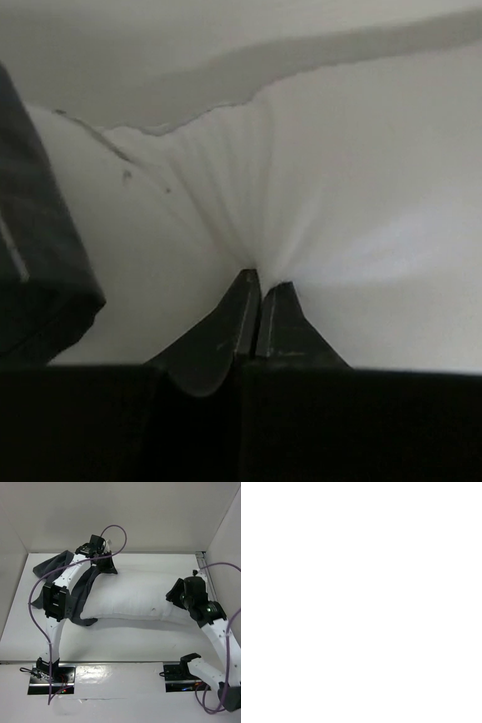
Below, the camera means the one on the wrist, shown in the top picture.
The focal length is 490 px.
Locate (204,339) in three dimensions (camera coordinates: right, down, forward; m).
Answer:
(-0.007, 0.019, 0.094)

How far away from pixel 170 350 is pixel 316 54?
15.0 cm

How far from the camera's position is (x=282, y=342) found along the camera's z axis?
0.300ft

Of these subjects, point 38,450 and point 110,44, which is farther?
point 110,44

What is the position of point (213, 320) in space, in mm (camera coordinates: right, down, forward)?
(-6, 17, 104)

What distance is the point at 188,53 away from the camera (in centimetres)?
19.7

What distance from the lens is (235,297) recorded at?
121 mm

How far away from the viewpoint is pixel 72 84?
19.4 cm

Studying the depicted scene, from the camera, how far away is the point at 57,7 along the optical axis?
19.9 cm

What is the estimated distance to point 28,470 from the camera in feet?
0.103

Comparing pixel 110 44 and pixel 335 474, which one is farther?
pixel 110 44

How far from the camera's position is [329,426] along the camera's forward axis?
31 millimetres

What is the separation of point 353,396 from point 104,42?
19.7 centimetres

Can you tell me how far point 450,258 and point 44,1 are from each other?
0.190 m

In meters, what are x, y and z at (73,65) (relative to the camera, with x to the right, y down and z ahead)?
(-0.065, -0.069, 0.196)

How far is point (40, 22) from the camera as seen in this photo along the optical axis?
0.198 metres

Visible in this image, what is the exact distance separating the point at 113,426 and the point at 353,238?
0.511 ft

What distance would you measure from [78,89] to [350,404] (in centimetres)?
19.0

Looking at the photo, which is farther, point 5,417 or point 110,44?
point 110,44

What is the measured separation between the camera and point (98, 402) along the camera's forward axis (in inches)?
1.32
